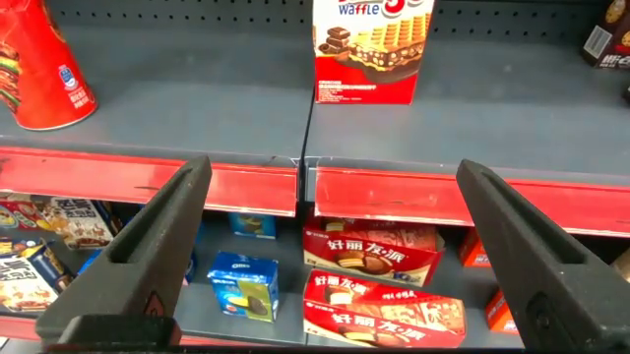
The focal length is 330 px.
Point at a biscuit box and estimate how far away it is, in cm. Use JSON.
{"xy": [361, 313], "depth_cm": 44.8}
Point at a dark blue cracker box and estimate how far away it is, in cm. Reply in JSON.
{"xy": [243, 275], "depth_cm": 46.4}
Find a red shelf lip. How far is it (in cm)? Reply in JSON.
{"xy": [357, 193], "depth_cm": 24.3}
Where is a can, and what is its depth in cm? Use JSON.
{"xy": [46, 96], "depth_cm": 26.1}
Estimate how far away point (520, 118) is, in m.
0.293
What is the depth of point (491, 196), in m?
0.102
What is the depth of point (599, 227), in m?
0.246
